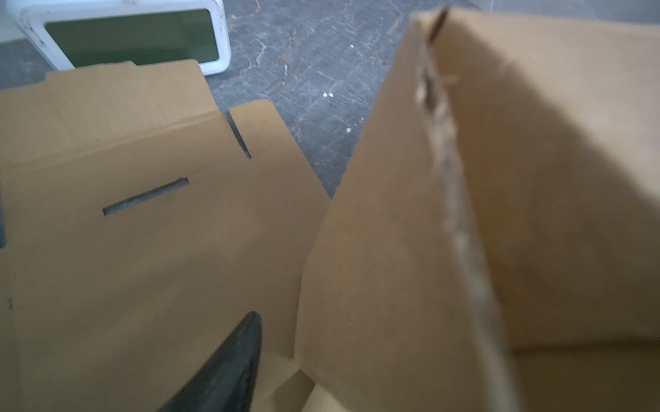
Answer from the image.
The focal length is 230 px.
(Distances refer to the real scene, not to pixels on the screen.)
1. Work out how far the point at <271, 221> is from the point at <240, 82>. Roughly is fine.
about 16 centimetres
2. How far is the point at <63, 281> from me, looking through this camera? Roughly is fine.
about 14 centimetres
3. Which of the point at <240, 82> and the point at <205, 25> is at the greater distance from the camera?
the point at <240, 82>
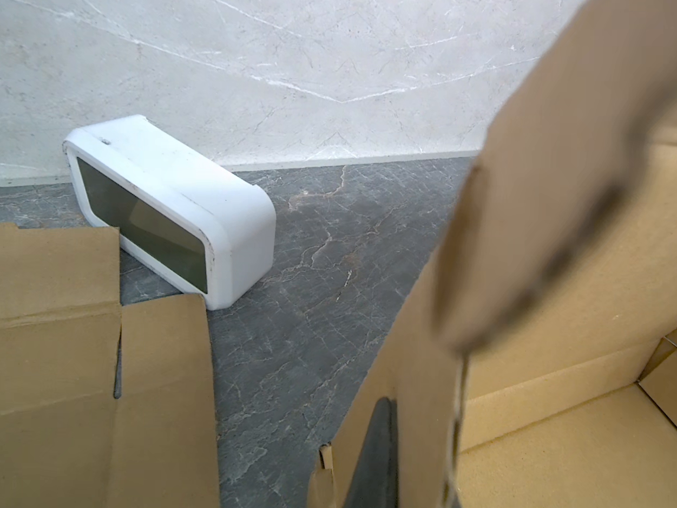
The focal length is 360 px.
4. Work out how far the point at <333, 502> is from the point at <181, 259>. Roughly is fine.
about 17 centimetres
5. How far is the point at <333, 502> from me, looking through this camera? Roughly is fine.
about 14 centimetres
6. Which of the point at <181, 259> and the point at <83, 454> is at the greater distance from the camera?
the point at <181, 259>
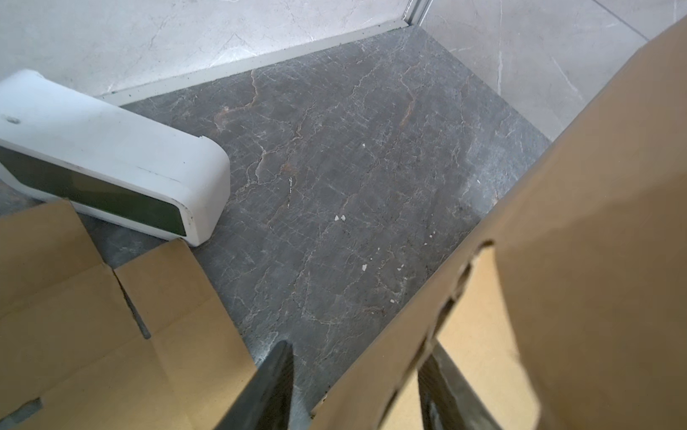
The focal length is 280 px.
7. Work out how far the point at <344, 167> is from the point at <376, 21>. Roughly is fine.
about 38 centimetres
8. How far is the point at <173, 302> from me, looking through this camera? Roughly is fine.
about 21 centimetres
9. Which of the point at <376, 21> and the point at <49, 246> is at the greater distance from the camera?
the point at <376, 21>
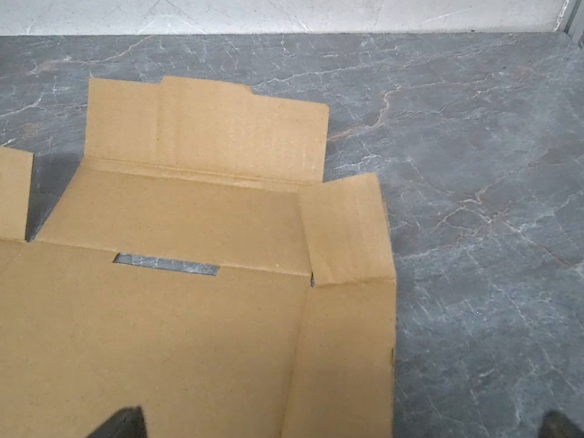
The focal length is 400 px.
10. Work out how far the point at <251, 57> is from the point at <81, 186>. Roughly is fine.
about 18 centimetres
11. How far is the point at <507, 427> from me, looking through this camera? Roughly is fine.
about 16 centimetres
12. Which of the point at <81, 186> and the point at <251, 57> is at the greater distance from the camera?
the point at <251, 57>
